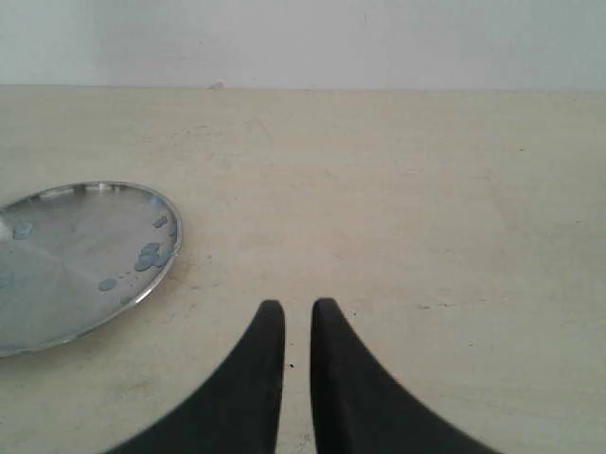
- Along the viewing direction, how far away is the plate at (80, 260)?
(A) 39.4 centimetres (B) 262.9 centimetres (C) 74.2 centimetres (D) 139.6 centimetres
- (A) 39.4 centimetres
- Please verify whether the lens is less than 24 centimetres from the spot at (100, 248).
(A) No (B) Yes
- (A) No
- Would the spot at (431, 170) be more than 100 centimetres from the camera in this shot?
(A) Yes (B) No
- (B) No
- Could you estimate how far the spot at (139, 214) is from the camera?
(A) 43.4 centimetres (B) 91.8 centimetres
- (A) 43.4 centimetres
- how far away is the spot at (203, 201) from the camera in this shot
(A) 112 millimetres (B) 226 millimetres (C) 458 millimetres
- (C) 458 millimetres
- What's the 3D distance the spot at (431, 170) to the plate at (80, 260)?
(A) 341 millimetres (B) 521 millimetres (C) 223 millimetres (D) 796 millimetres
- (A) 341 millimetres
